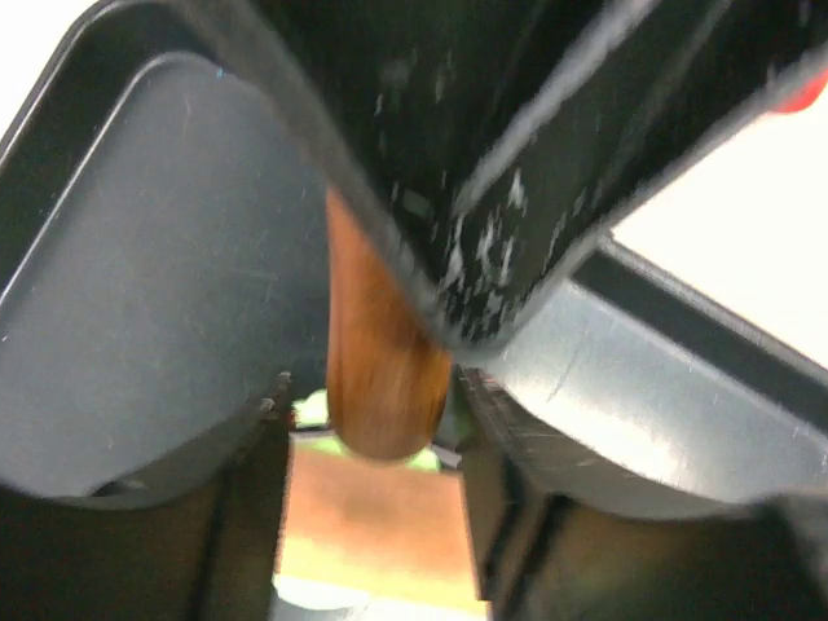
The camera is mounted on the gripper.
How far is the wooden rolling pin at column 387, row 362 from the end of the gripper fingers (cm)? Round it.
4 centimetres from the fingertips.
